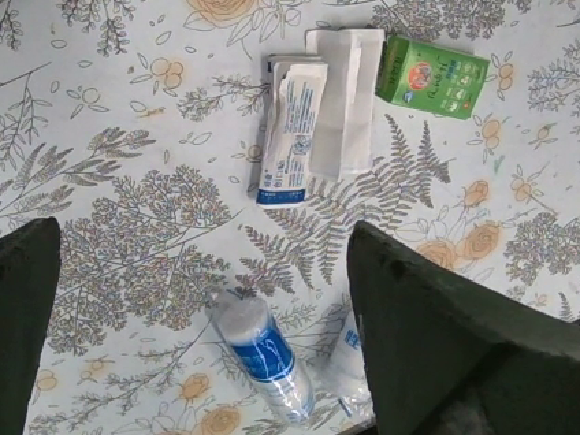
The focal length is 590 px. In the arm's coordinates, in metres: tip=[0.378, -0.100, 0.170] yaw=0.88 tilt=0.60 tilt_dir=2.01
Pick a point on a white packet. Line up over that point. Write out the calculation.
White packet: pixel (300, 71)
Where the gripper would land: (113, 96)
Gap right in the image ≈ 0.093 m
Gap up in the image ≈ 0.011 m
Image right, in the arm's axes = (cos(yaw), sin(yaw)) = (cos(0.88), sin(0.88)) = (0.637, 0.771)
Image up, in the arm's axes = (-sin(yaw), cos(yaw)) = (-0.771, 0.637)
Move = gap right × image right + gap up × image up = 0.093 × (0.637, 0.771) + 0.011 × (-0.771, 0.637) = (0.051, 0.079) m
New position = tip + move = (0.378, -0.100) + (0.051, 0.079) = (0.429, -0.021) m
Distance to move = √(0.051² + 0.079²) = 0.094 m
Lined up before moving (within 0.02 m)? 0.094 ≥ 0.02, so no
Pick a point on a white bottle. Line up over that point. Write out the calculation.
White bottle: pixel (242, 320)
Where the gripper would land: (113, 96)
Gap right in the image ≈ 0.064 m
Gap up in the image ≈ -0.129 m
Image right, in the arm's axes = (cos(yaw), sin(yaw)) = (cos(0.88), sin(0.88)) = (0.637, 0.771)
Image up, in the arm's axes = (-sin(yaw), cos(yaw)) = (-0.771, 0.637)
Move = gap right × image right + gap up × image up = 0.064 × (0.637, 0.771) + (-0.129) × (-0.771, 0.637) = (0.140, -0.033) m
New position = tip + move = (0.378, -0.100) + (0.140, -0.033) = (0.518, -0.133) m
Distance to move = √(0.140² + (-0.033)²) = 0.144 m
Lined up before moving (within 0.02 m)? 0.144 ≥ 0.02, so no
